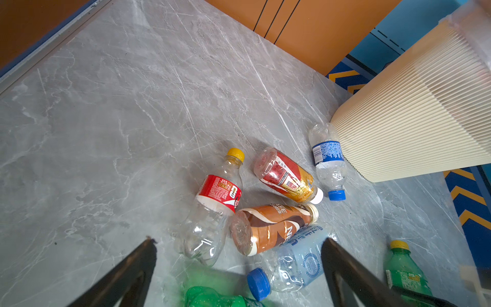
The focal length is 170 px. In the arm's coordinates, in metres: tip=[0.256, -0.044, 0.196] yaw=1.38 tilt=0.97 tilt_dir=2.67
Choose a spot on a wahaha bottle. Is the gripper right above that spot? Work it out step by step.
Wahaha bottle: pixel (200, 241)
Spot straight below the gripper: (195, 244)
Error right in the image ≈ 0.006 m
Error up in the image ≈ 0.003 m
Image right, in the arm's axes = (cos(yaw), sin(yaw)) = (cos(1.38), sin(1.38)) = (0.190, 0.982)
Image up, in the arm's axes = (-sin(yaw), cos(yaw)) = (-0.982, 0.190)
Move = error right × image right + error up × image up = 0.006 × (0.190, 0.982) + 0.003 × (-0.982, 0.190) = (-0.002, 0.006) m
Goal = tip + move = (0.256, -0.044) + (-0.002, 0.006) = (0.254, -0.038) m
Length of the move = √((-0.002)² + 0.006²) = 0.006 m
Lined up (within 0.02 m)? 0.006 < 0.02, so yes
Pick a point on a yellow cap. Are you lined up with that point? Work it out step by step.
Yellow cap: pixel (236, 152)
Spot straight below the gripper: (195, 244)
Error right in the image ≈ 0.055 m
Error up in the image ≈ 0.125 m
Image right, in the arm's axes = (cos(yaw), sin(yaw)) = (cos(1.38), sin(1.38)) = (0.190, 0.982)
Image up, in the arm's axes = (-sin(yaw), cos(yaw)) = (-0.982, 0.190)
Move = error right × image right + error up × image up = 0.055 × (0.190, 0.982) + 0.125 × (-0.982, 0.190) = (-0.112, 0.078) m
Goal = tip + move = (0.256, -0.044) + (-0.112, 0.078) = (0.144, 0.034) m
Length of the move = √((-0.112)² + 0.078²) = 0.136 m
Lined up (within 0.02 m)? 0.136 ≥ 0.02, so no
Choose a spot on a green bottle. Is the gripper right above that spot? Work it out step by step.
Green bottle: pixel (406, 276)
Spot straight below the gripper: (195, 244)
Error right in the image ≈ 0.408 m
Error up in the image ≈ -0.057 m
Image right, in the arm's axes = (cos(yaw), sin(yaw)) = (cos(1.38), sin(1.38)) = (0.190, 0.982)
Image up, in the arm's axes = (-sin(yaw), cos(yaw)) = (-0.982, 0.190)
Move = error right × image right + error up × image up = 0.408 × (0.190, 0.982) + (-0.057) × (-0.982, 0.190) = (0.133, 0.390) m
Goal = tip + move = (0.256, -0.044) + (0.133, 0.390) = (0.389, 0.346) m
Length of the move = √(0.133² + 0.390²) = 0.412 m
Lined up (within 0.02 m)? 0.412 ≥ 0.02, so no
